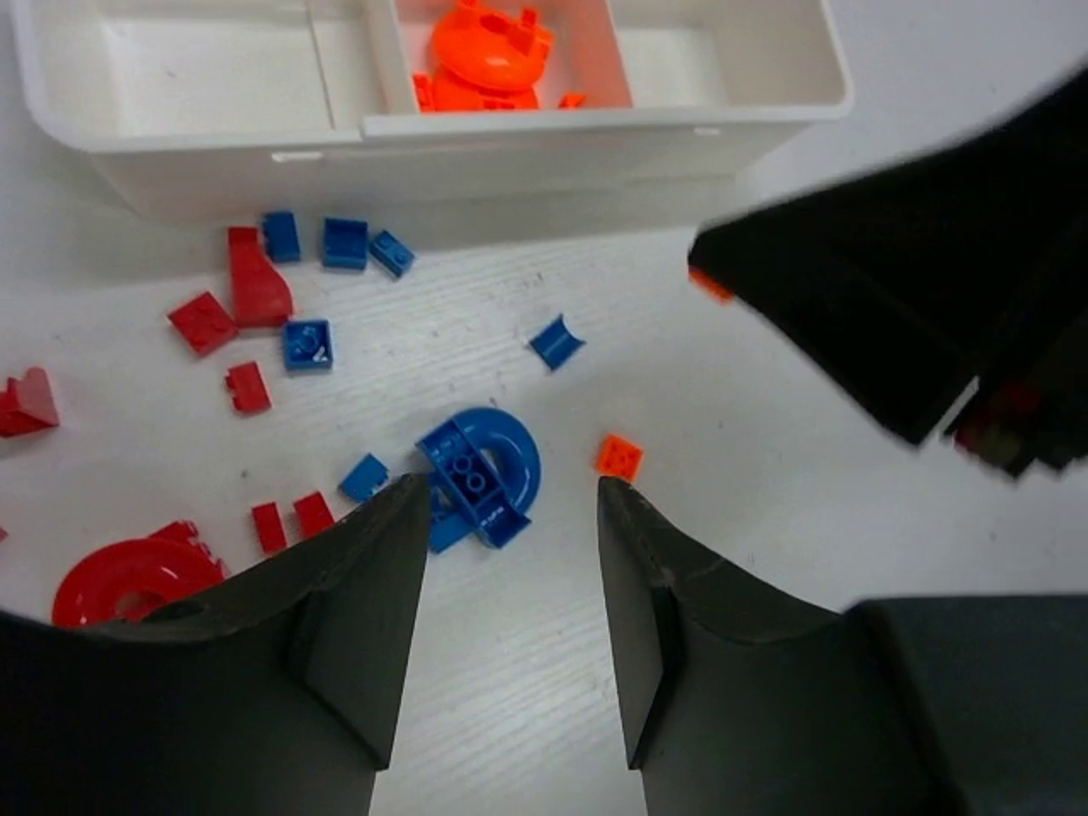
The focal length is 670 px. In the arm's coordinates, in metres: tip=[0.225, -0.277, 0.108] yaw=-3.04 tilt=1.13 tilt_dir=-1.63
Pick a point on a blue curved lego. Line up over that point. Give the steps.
Blue curved lego: at (481, 497)
Going straight down, the gripper lands at: (444, 517)
Gap right in the image ≈ 0.011 m
Gap up in the image ≈ 0.007 m
Image right, in the arm's axes = (cos(yaw), sin(yaw)) = (cos(-3.04), sin(-3.04)) = (-0.995, -0.101)
Image up, in the arm's axes = (-sin(yaw), cos(yaw)) = (0.101, -0.995)
Move = gap right × image right + gap up × image up = 0.011 × (-0.995, -0.101) + 0.007 × (0.101, -0.995) = (-0.010, -0.008) m
New position = tip + move = (0.225, -0.277) + (-0.010, -0.008) = (0.215, -0.285) m
Distance to move = √((-0.010)² + (-0.008)²) = 0.013 m
Lined up to begin with (within 0.02 m)? 0.013 < 0.02, so yes
